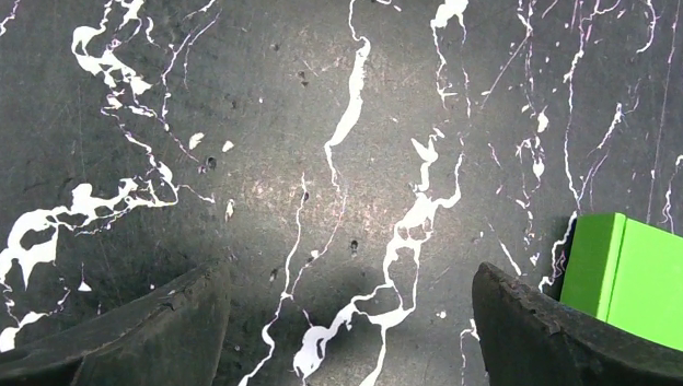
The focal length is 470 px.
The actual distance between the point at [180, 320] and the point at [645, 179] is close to 0.230 metres.
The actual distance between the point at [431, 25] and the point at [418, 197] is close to 0.077 metres.
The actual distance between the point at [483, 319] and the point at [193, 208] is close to 0.110 metres.
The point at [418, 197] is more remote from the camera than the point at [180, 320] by 0.093 metres.
